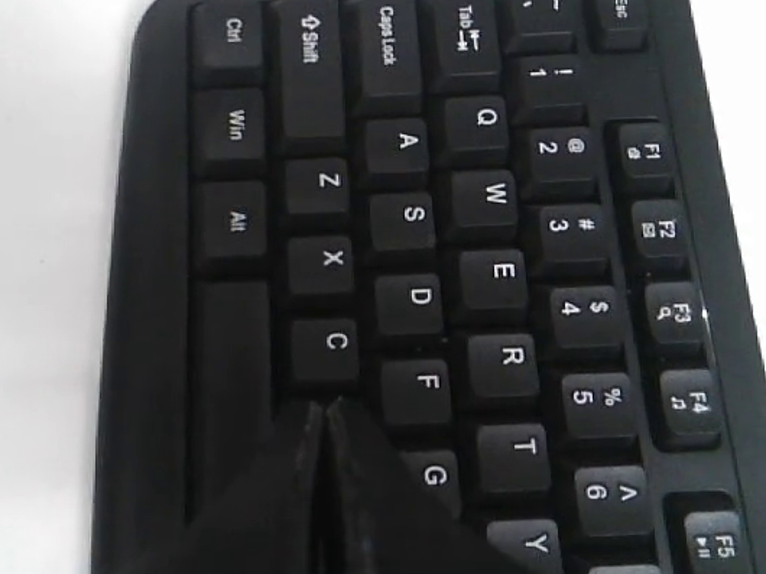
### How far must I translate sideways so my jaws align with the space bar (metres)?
0.019m left

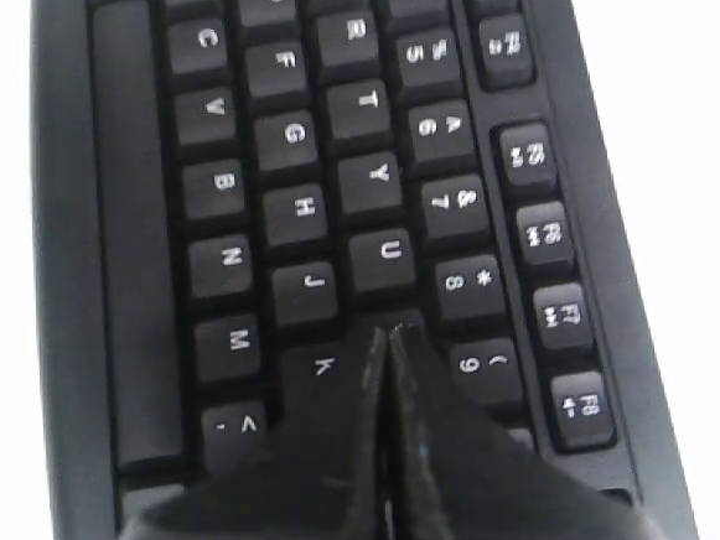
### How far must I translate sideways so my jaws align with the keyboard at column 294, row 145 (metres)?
0.021m left

